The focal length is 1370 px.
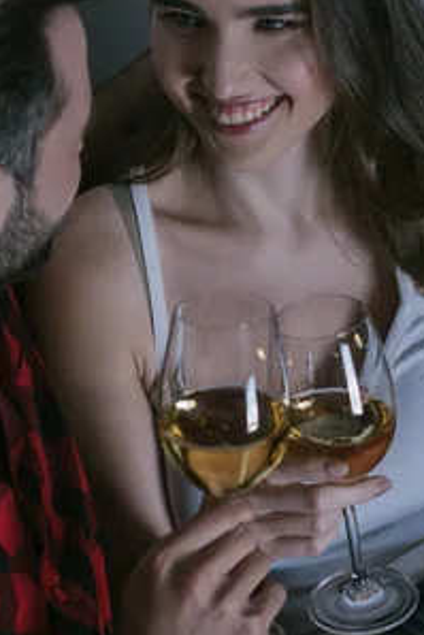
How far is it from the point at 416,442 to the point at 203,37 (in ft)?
1.55

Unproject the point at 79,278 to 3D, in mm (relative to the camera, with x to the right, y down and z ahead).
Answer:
(-134, -40, 1397)

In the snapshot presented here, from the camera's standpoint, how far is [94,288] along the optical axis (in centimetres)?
140

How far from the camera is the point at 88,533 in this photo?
1260 mm

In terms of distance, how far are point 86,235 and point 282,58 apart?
27 cm

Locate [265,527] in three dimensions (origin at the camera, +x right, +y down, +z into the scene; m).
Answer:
(0.05, 0.18, 1.18)

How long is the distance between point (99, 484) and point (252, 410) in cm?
28

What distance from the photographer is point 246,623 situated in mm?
1157

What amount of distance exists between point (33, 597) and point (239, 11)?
23.0 inches

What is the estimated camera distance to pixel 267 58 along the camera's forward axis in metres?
1.36

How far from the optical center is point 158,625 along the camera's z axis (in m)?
1.15

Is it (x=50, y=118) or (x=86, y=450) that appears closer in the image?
(x=50, y=118)

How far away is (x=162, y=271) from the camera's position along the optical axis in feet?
4.80

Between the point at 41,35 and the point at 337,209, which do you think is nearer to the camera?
the point at 41,35

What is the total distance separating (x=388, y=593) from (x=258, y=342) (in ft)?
1.24

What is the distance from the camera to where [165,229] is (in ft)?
4.86

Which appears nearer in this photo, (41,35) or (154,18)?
(41,35)

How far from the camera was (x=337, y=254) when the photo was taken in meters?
1.55

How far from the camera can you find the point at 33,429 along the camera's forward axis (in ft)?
4.12

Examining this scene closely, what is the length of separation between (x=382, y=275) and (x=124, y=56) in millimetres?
433

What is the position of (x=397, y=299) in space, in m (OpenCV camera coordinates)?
(0.21, -0.02, 1.54)
